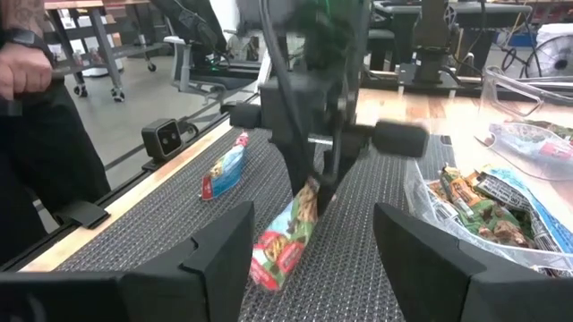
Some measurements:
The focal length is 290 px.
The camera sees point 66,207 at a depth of 320 mm.
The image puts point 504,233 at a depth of 229 mm.
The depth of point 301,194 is 284 mm.
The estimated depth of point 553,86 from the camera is 658 mm.
